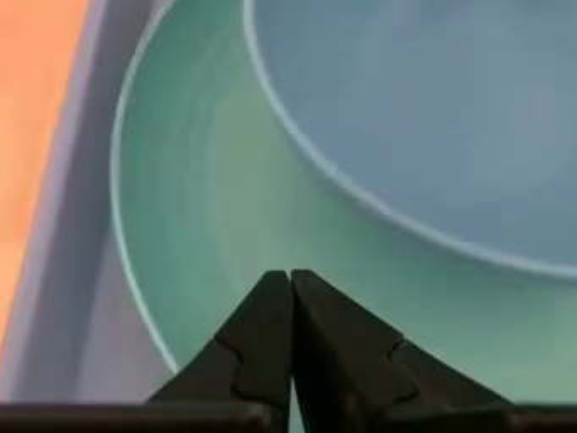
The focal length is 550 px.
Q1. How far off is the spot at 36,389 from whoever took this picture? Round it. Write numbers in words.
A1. Eighteen centimetres.

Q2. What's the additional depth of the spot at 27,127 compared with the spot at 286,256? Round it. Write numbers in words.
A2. Four centimetres.

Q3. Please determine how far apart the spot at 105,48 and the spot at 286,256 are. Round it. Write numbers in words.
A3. Twelve centimetres.

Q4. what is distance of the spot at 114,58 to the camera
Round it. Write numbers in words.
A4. Twenty-two centimetres.

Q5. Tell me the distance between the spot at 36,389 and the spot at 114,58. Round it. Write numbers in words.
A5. Thirteen centimetres.

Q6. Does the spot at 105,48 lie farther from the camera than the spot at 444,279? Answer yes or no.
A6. Yes.

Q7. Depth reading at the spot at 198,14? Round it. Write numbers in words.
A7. Twenty-two centimetres.

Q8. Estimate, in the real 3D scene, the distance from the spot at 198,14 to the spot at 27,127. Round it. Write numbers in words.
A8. Nine centimetres.

